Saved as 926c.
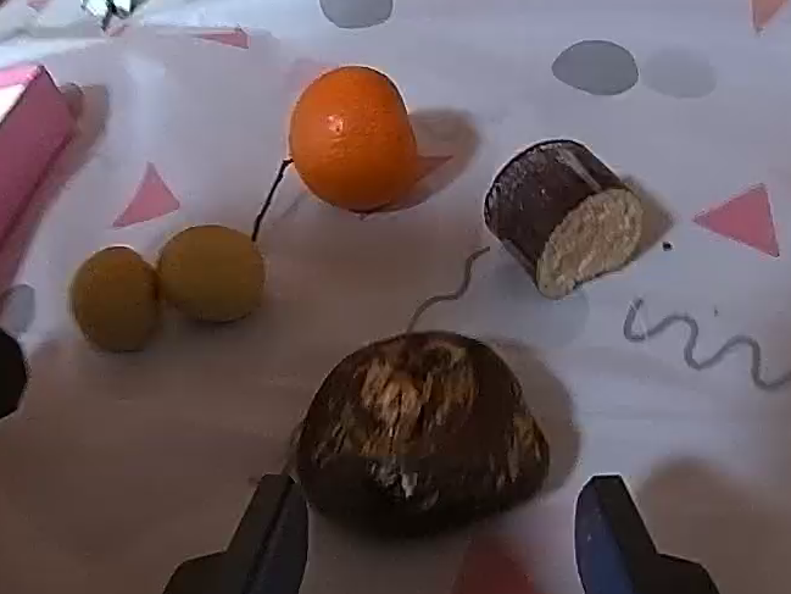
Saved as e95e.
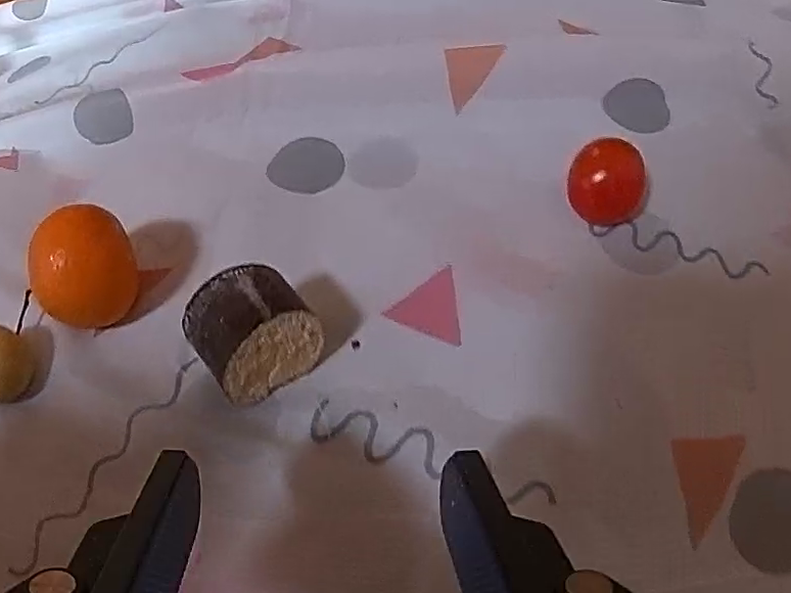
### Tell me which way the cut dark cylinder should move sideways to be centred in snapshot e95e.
right

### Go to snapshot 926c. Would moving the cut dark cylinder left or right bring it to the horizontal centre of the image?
left

